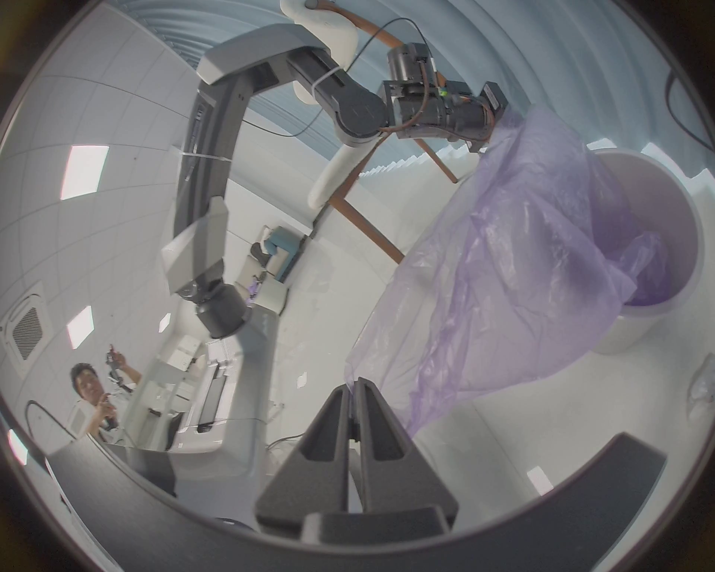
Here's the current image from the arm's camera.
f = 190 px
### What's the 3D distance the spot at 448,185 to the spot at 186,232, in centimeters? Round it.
Looks like 97 cm.

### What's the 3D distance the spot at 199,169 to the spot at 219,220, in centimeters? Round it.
Looks like 7 cm.

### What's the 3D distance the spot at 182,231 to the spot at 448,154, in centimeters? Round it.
Looks like 124 cm.

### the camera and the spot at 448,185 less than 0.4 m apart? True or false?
False.

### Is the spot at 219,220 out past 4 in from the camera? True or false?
True.

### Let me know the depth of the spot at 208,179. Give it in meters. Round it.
About 0.19 m from the camera.

